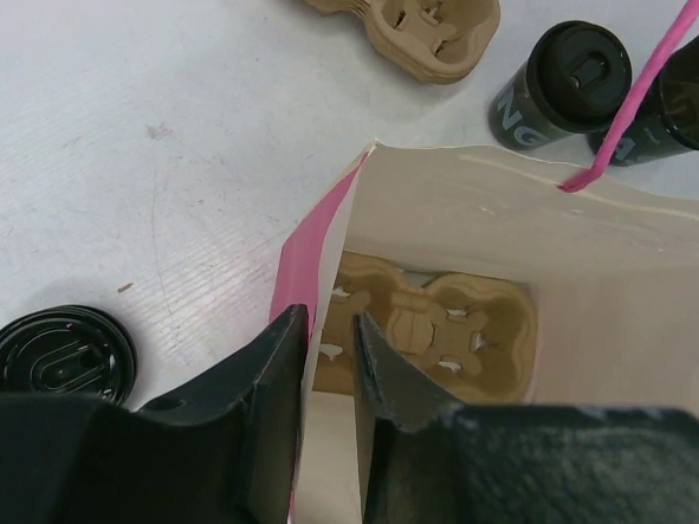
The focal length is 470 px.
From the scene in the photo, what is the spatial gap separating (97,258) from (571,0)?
20.82 inches

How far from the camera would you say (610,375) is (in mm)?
309

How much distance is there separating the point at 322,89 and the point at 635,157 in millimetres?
301

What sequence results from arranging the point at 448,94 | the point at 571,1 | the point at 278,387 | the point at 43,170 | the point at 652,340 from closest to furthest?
the point at 278,387
the point at 652,340
the point at 43,170
the point at 448,94
the point at 571,1

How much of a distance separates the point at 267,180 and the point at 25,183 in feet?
0.606

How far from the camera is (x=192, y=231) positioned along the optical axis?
1.234 feet

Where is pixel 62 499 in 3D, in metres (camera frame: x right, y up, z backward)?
(-0.019, -0.016, -0.030)

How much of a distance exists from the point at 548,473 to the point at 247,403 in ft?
0.175

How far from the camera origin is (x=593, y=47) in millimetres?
358

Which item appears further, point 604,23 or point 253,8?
point 604,23

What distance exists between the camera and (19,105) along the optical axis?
0.355 m

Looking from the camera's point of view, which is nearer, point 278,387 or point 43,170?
point 278,387

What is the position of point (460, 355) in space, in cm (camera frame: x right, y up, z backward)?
(9.0, -7.6, -37.7)

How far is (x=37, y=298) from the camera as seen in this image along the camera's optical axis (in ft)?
1.128

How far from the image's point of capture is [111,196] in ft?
1.195

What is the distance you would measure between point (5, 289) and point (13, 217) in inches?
2.15

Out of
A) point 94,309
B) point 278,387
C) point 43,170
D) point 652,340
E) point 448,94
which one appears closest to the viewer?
point 278,387

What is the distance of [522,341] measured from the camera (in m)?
0.371

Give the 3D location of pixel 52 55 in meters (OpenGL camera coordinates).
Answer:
(-0.236, 0.165, -0.364)

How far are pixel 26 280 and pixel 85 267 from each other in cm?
4.2

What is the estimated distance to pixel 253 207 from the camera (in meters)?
0.390

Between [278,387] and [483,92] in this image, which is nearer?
[278,387]

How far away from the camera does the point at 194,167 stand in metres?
0.382
